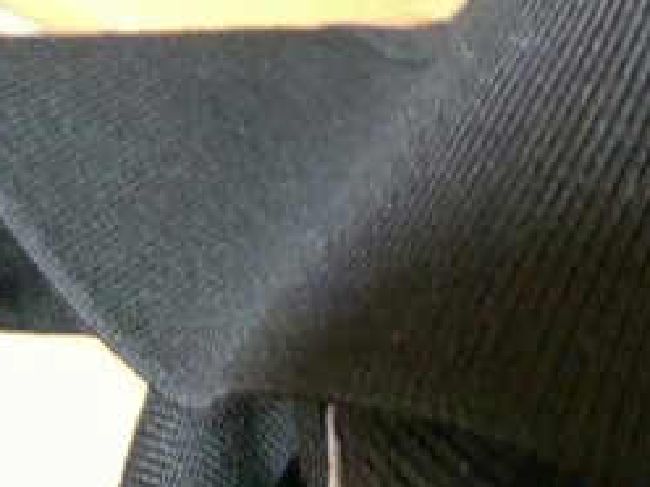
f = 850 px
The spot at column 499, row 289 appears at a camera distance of 7 centimetres.
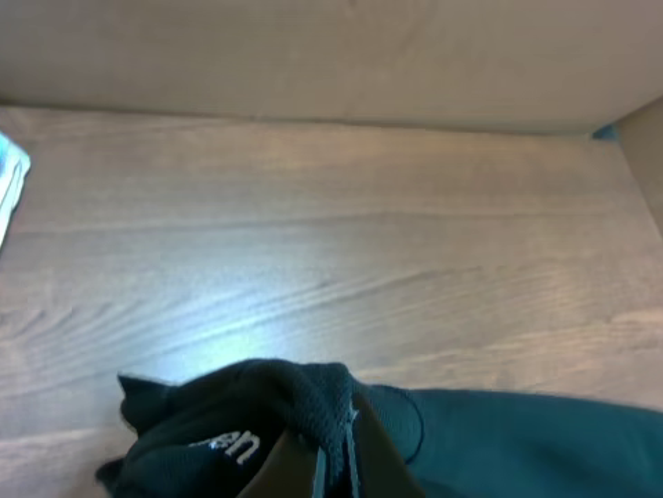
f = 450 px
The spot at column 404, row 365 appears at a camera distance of 60 centimetres.
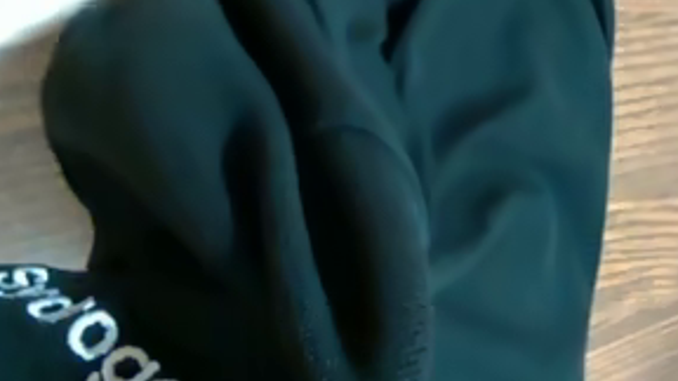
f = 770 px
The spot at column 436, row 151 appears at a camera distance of 38 centimetres.
